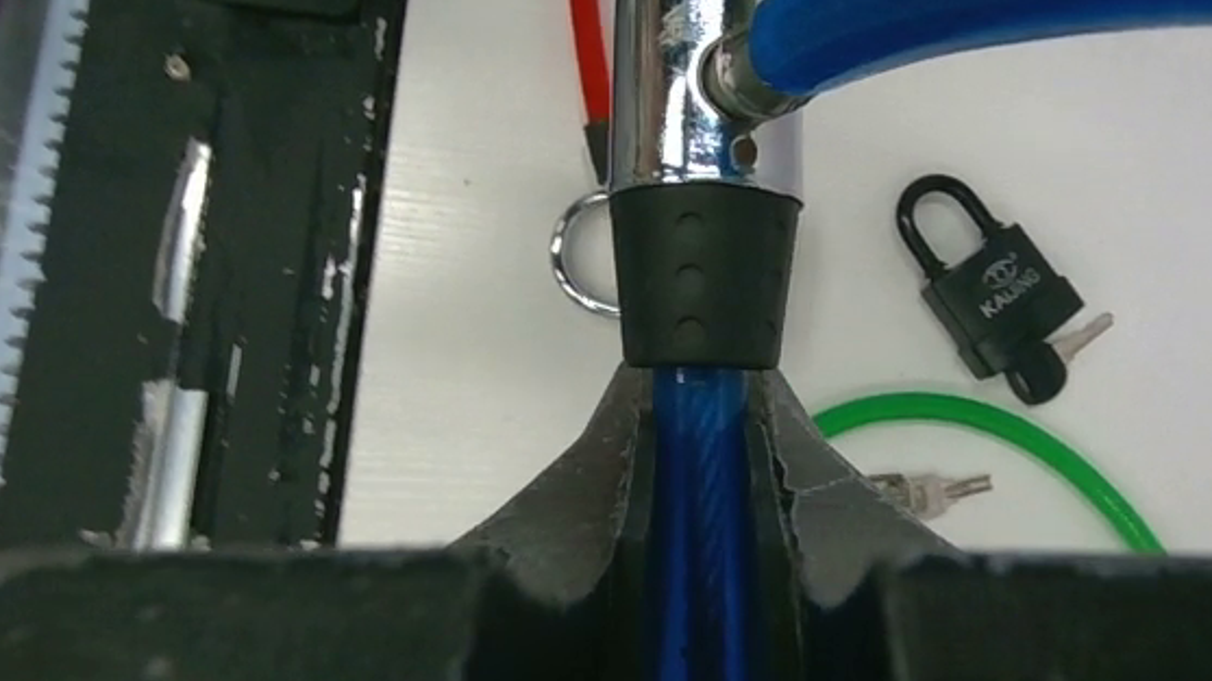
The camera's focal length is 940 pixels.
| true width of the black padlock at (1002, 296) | 5.4 cm |
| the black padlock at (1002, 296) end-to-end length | 11.0 cm |
